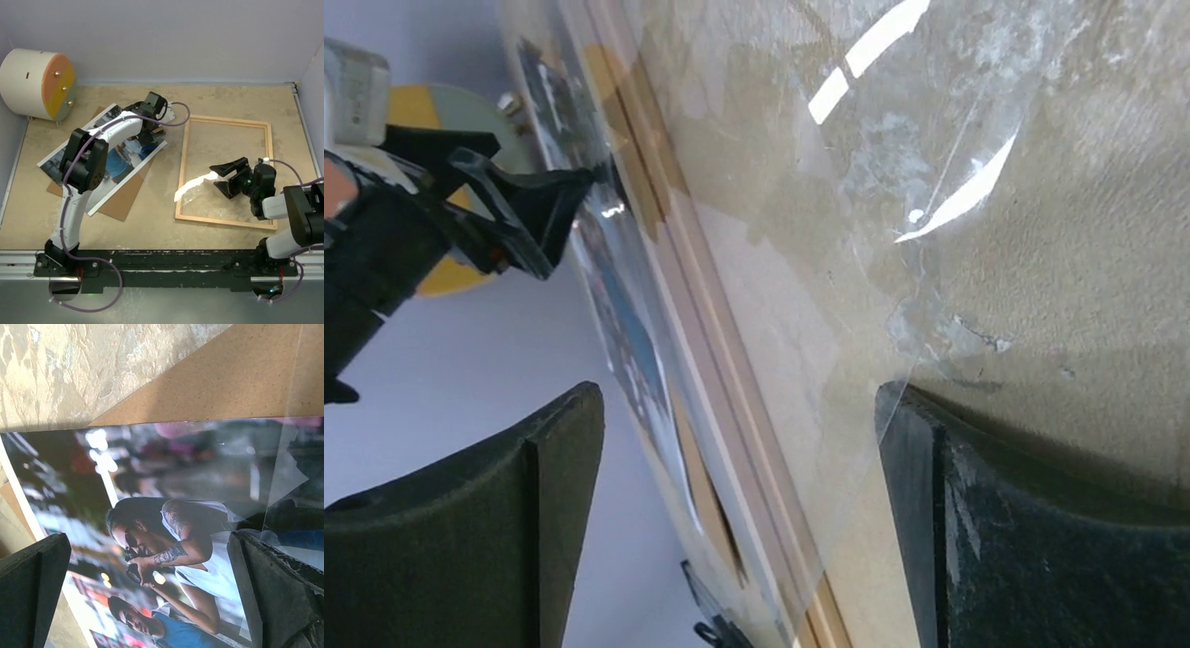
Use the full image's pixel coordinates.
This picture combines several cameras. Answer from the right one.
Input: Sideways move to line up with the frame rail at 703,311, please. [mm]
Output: Left by 18 mm
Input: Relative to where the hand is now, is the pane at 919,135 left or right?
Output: Right
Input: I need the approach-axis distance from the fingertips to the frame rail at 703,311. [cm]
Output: 9.8 cm
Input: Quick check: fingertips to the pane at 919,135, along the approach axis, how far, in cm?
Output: 1.5 cm
